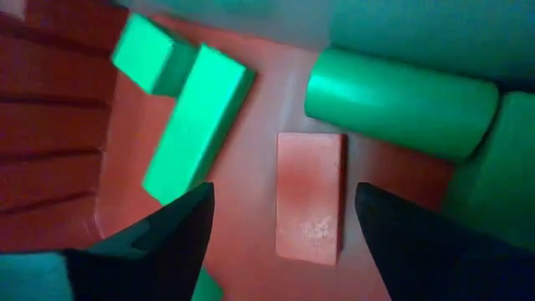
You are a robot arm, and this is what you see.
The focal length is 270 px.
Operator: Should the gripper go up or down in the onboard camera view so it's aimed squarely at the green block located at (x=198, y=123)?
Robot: up
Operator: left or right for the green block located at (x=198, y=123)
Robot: left
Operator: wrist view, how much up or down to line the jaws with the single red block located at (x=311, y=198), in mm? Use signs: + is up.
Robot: -7
